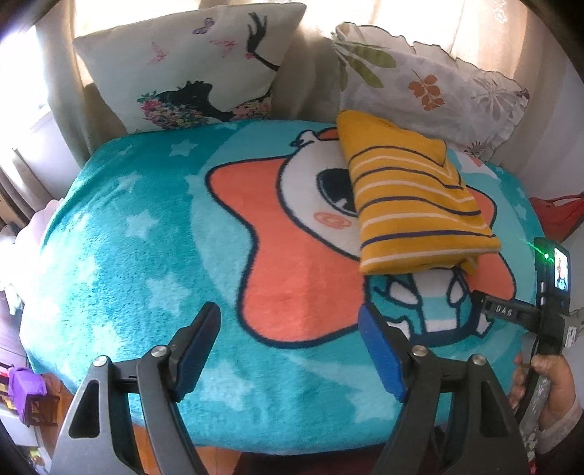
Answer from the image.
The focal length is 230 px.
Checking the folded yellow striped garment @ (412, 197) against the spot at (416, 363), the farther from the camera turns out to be the folded yellow striped garment @ (412, 197).
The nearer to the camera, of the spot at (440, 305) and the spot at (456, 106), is the spot at (440, 305).
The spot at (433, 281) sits 24 centimeters from the camera.
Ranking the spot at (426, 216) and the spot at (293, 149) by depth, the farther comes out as the spot at (293, 149).
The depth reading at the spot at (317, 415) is 17 centimeters.
